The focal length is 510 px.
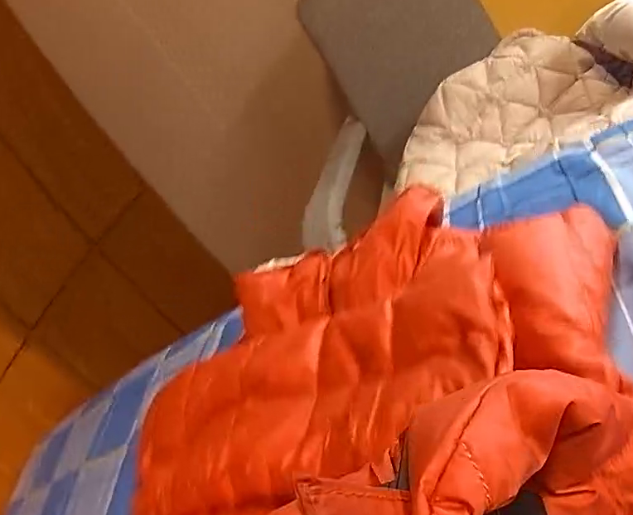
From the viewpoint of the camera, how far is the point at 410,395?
28.6 centimetres

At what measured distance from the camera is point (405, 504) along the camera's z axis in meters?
0.08

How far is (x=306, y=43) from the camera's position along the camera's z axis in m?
1.40

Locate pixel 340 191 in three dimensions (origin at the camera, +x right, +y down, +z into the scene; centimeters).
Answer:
(4.0, -11.8, 91.4)

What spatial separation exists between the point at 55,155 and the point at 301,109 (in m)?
0.84

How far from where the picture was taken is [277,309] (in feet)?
1.59

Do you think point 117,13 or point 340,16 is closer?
point 340,16

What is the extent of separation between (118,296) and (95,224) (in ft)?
0.82

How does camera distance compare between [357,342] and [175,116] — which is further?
[175,116]

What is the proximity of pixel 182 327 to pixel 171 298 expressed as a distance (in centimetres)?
10.6

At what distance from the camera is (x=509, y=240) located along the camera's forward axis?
321 mm

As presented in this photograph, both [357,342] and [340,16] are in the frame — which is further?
[340,16]

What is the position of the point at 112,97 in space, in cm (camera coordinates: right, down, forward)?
(-74.6, -56.9, 166.2)

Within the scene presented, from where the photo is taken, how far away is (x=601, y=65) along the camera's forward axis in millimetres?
807

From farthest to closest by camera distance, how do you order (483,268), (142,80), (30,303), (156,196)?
(156,196), (142,80), (30,303), (483,268)

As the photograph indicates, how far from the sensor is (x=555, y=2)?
2.936 ft

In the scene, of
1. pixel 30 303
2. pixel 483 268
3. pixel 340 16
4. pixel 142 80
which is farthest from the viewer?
pixel 142 80

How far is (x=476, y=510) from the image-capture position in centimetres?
7.7

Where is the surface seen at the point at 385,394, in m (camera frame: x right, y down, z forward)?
(0.041, 0.082, 0.300)

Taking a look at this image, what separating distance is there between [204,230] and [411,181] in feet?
3.92

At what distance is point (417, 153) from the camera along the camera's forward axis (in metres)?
0.90

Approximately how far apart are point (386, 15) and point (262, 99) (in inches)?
23.19

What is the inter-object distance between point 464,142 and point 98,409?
2.735 ft
